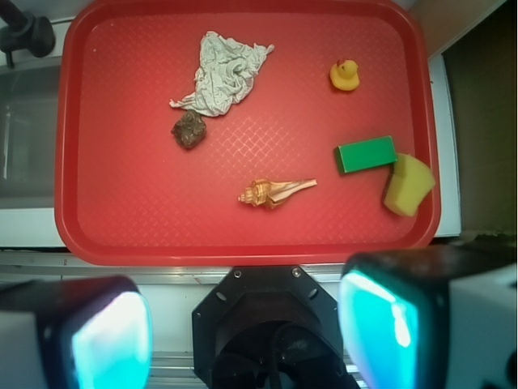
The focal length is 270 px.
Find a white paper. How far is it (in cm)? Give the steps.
Location: (222, 72)
Opposite edges: (204, 114), (238, 42)
Size in the image = sqrt((238 - 204)**2 + (114 - 42)**2) = 80 px
True size ~ 8.9 cm
Depth = focal length * true size / size in the image = 270 * 8.9 / 80 = 30.0 cm
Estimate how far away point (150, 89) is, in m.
0.28
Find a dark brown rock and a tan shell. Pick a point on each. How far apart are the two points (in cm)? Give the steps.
Dark brown rock: pixel (188, 130), depth ~ 27.4 cm
Tan shell: pixel (275, 191), depth ~ 27.0 cm
Gap across the image ~ 10.9 cm
Depth gap = 27.4 - 27.0 = 0.4 cm
Total distance = sqrt(gap across the image**2 + depth gap**2) = sqrt(10.9**2 + 0.4**2) = 10.9 cm
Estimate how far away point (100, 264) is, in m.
0.26
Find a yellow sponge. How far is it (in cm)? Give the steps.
Location: (407, 185)
Opposite edges: (401, 216), (419, 159)
Size in the image = sqrt((419 - 401)**2 + (216 - 159)**2) = 60 px
True size ~ 6.2 cm
Depth = focal length * true size / size in the image = 270 * 6.2 / 60 = 27.9 cm
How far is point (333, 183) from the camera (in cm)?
28.7
